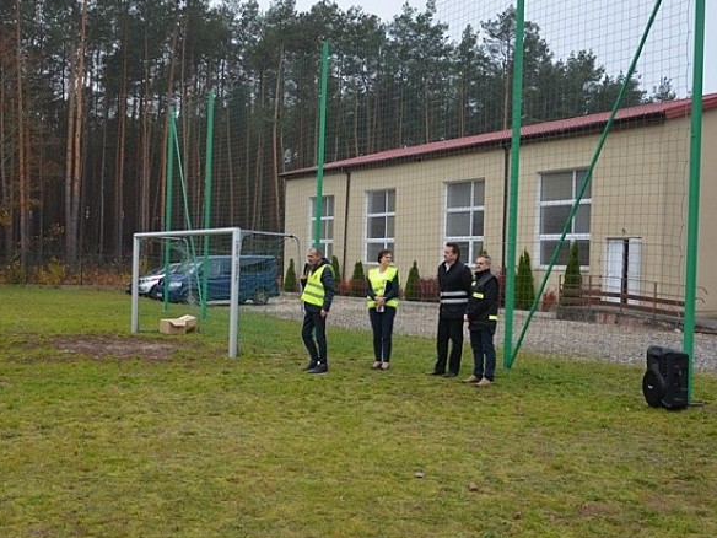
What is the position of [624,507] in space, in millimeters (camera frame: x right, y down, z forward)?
(1530, 1375, 5187)

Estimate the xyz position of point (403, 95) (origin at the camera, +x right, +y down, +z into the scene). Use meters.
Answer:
(0.73, -2.85, 14.70)

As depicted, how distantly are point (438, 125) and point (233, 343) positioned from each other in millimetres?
4894

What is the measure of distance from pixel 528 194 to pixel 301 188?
6.95m

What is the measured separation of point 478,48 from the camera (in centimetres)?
1288

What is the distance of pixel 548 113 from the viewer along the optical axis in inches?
477

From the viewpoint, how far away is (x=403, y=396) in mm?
9227

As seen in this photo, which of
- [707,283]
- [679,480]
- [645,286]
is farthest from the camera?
[707,283]

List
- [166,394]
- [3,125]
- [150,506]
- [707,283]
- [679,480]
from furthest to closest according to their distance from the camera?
[3,125]
[707,283]
[166,394]
[679,480]
[150,506]

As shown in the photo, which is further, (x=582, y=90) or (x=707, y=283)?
(x=707, y=283)

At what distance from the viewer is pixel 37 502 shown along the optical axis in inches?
196

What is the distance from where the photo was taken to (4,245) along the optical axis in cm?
4734

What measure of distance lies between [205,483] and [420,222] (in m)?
18.7

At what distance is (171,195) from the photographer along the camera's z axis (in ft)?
68.1

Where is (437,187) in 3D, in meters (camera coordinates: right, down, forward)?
(1.96, -2.02, 22.22)

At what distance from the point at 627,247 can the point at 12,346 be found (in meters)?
9.59

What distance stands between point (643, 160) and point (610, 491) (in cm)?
768

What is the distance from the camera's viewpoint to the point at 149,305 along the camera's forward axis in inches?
925

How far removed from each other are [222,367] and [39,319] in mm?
8378

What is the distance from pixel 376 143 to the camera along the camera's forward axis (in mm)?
15520

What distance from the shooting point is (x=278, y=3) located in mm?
40632

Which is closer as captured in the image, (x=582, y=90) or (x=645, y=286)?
(x=582, y=90)

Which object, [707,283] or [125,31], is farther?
[125,31]
